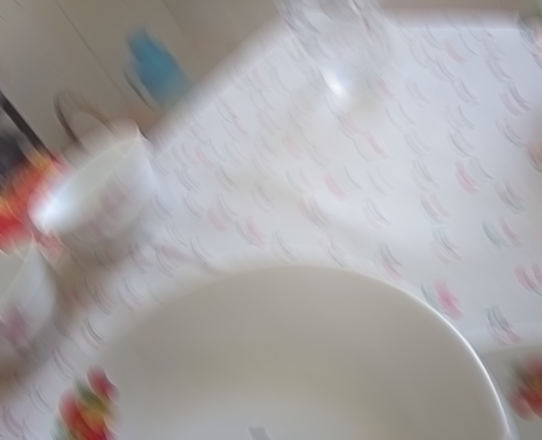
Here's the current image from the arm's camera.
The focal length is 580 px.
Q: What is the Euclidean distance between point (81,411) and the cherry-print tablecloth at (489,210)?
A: Somewhere around 23.0 cm.
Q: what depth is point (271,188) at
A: I'd say 41.5 cm.
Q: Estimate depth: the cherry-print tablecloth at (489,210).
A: That's 30.6 cm.
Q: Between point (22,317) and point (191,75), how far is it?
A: That's roughly 149.7 cm.
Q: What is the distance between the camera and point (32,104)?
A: About 176.4 cm from the camera.
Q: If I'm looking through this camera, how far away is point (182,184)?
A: I'd say 48.3 cm.
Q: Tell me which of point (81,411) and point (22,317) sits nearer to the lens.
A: The closer one is point (81,411).
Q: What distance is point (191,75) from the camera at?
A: Looks like 180.1 cm.
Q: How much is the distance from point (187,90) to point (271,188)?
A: Estimated: 144.7 cm.
